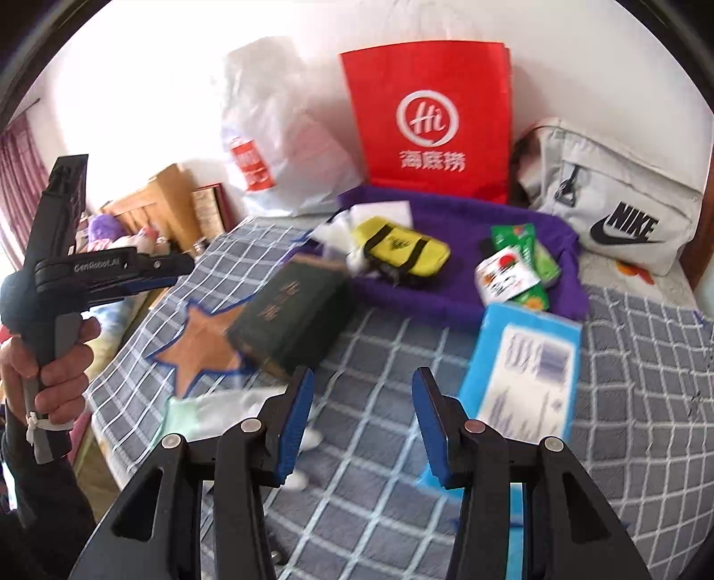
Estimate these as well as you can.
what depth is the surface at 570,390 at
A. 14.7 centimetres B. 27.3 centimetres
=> A
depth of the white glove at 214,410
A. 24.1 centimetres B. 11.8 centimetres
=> A
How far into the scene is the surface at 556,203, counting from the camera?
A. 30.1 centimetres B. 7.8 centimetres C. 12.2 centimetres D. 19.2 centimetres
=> A
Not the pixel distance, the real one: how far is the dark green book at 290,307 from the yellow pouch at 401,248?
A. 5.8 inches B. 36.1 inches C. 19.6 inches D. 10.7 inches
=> A
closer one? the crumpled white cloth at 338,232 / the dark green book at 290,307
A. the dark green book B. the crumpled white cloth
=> A
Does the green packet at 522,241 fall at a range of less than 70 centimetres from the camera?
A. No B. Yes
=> B
